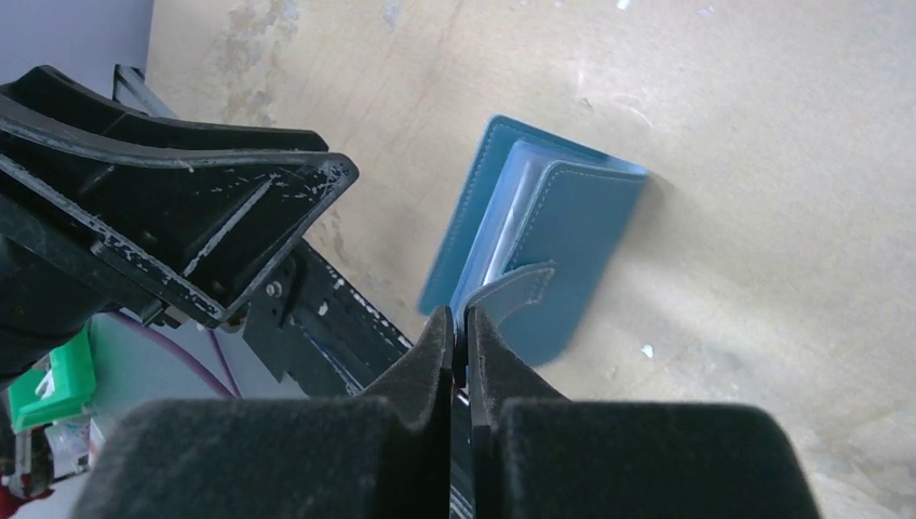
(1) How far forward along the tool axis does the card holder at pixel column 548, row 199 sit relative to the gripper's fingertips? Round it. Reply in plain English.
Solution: The fingertips would come level with the card holder at pixel column 548, row 199 after a forward move of 4cm.
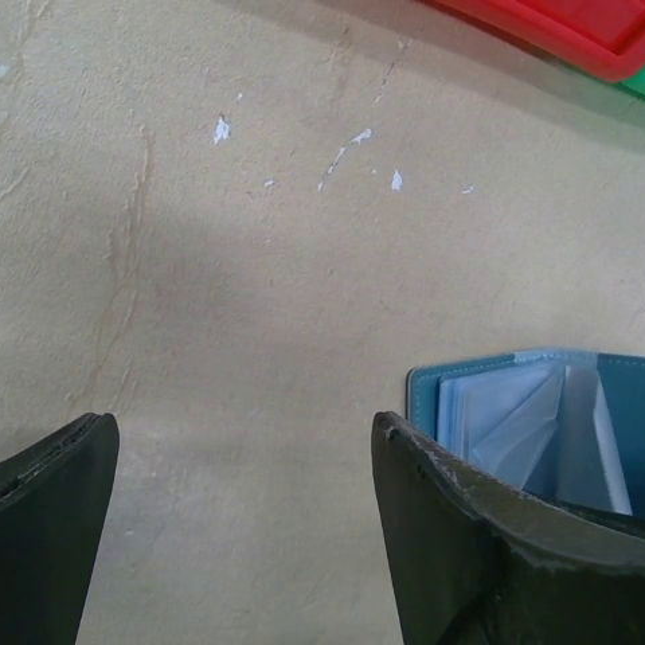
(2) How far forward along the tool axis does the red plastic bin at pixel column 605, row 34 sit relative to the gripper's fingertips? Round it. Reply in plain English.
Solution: The fingertips would come level with the red plastic bin at pixel column 605, row 34 after a forward move of 13cm.
